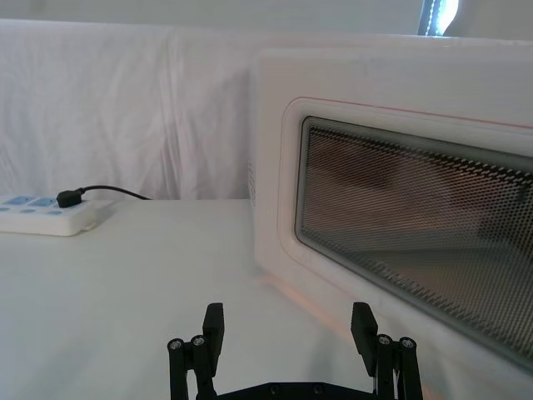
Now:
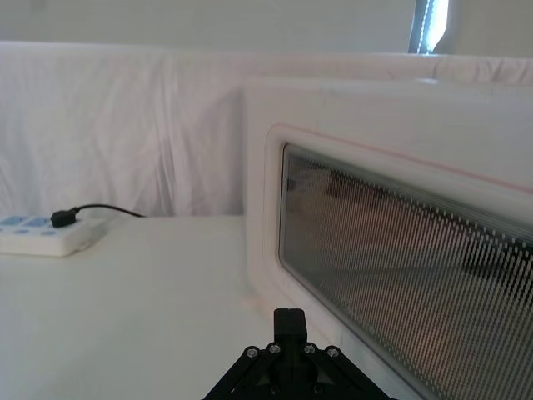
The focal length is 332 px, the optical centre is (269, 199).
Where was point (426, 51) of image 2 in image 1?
[435, 34]
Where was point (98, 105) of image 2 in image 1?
[103, 85]
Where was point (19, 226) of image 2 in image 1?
[25, 205]
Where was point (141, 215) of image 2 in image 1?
[147, 198]
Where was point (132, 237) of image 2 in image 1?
[137, 218]
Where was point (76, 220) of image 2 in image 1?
[82, 201]
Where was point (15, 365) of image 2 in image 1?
[24, 338]
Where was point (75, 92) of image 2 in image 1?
[80, 71]
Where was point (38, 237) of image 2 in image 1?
[44, 216]
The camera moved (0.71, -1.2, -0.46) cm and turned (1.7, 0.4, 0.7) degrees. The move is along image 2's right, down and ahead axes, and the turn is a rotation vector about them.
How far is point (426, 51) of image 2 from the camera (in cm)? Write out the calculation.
Same point in image 1: (435, 34)
Lens distortion: small
Corrected for the turn = (435, 34) rotated by (-1.7, -0.4, -0.7) degrees = (428, 45)
Shift in y = 45 − 51 = -6 px, too small to triangulate
Depth ≈ 87.7 cm
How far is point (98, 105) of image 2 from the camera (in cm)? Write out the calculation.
Same point in image 1: (103, 85)
Lens distortion: small
Corrected for the turn = (103, 85) rotated by (-1.7, -0.4, -0.7) degrees = (100, 98)
Shift in y = 98 − 105 = -7 px, too small to triangulate
Depth ≈ 61.3 cm
